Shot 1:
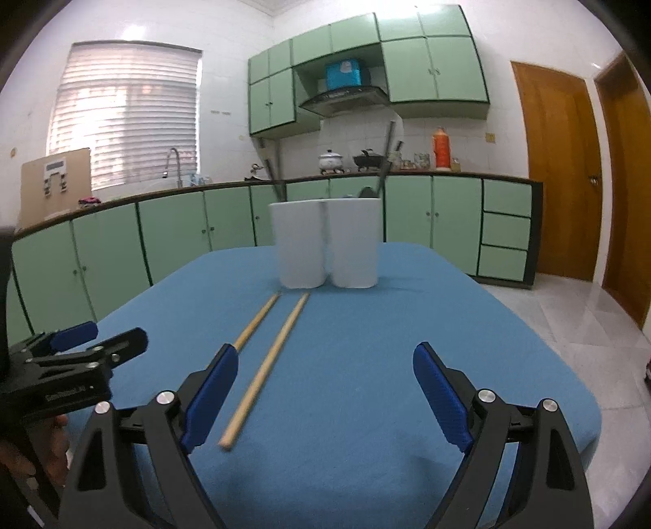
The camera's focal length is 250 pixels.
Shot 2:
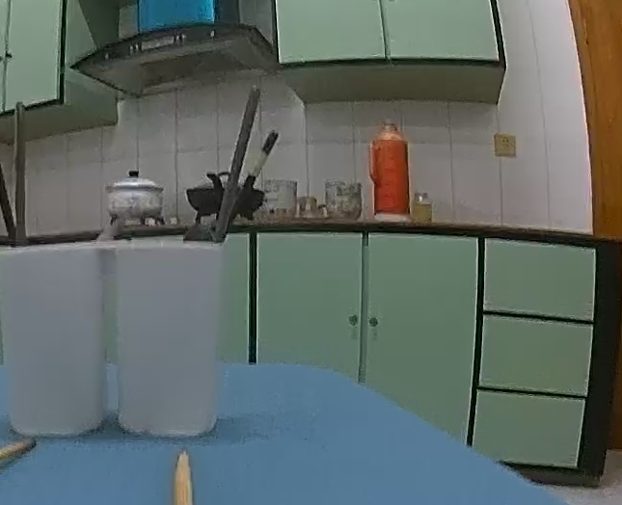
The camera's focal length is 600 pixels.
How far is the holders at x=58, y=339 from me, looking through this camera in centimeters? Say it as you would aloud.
Thirty-five centimetres

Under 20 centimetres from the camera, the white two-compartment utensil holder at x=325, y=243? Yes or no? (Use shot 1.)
No

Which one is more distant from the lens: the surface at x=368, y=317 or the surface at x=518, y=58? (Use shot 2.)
The surface at x=518, y=58

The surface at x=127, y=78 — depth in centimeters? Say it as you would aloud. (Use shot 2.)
Two hundred forty-nine centimetres

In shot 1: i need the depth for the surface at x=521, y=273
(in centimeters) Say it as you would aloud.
One hundred thirty-nine centimetres

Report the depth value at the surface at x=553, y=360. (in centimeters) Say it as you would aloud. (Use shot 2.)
One hundred seventy-five centimetres

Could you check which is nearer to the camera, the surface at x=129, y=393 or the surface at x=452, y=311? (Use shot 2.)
The surface at x=129, y=393

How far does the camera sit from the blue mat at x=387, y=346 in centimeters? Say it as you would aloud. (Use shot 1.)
Twenty-one centimetres

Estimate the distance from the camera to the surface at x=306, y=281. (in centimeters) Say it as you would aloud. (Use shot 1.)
Thirty-six centimetres

